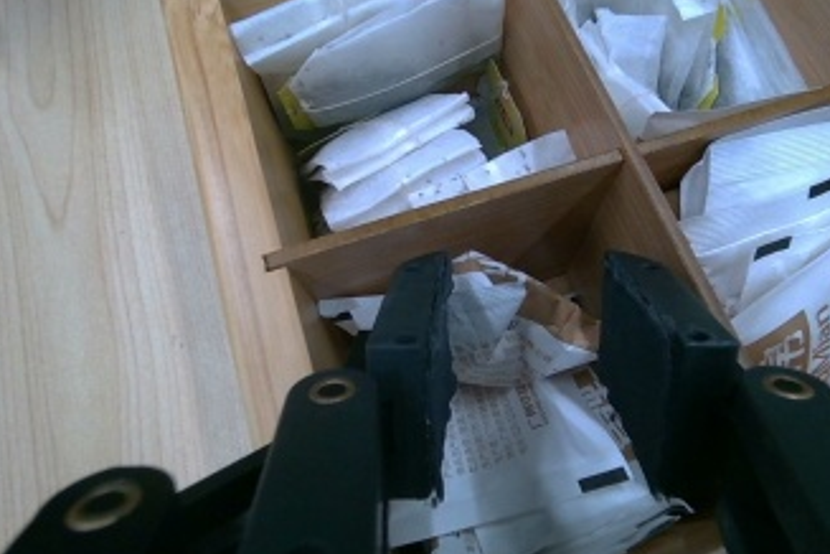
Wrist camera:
The estimated length of the white sachet near column 392, row 135 is 4.2 centimeters.
